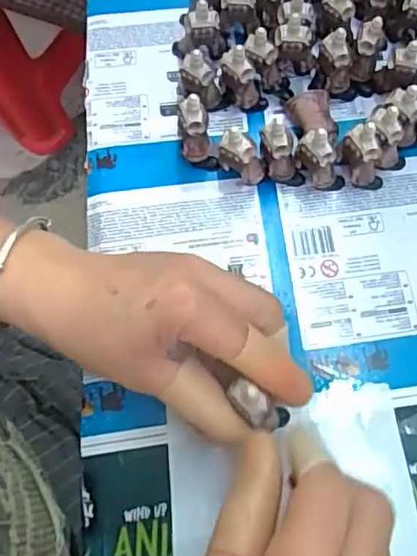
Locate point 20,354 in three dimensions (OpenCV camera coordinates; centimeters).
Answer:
(-12.9, 4.6, 44.0)

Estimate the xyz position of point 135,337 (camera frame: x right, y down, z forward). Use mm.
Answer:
(-32, 23, 280)

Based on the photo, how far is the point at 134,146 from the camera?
0.375 meters

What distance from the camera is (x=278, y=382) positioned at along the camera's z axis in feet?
0.956

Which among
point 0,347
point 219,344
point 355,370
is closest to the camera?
point 219,344

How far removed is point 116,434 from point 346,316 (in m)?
0.140

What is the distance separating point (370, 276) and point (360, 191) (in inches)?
2.15

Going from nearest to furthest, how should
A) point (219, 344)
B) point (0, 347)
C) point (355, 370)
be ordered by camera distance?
point (219, 344)
point (355, 370)
point (0, 347)

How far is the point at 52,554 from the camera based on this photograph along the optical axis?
11.88 inches

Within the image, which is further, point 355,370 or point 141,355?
point 355,370

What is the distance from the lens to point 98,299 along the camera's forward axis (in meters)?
0.282

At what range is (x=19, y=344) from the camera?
451 mm

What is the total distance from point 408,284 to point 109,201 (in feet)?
0.624

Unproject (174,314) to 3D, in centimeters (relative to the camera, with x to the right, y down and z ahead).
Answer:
(-1.4, 1.3, 27.3)

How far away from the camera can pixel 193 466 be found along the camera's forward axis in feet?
1.098

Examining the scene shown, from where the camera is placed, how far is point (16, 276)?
293 millimetres

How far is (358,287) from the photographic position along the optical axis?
1.138ft

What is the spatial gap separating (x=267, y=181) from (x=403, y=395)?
145mm

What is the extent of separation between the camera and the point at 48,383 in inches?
16.64

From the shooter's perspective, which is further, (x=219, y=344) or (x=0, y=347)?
(x=0, y=347)

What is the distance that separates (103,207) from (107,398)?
110mm

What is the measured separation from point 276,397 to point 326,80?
0.649 ft
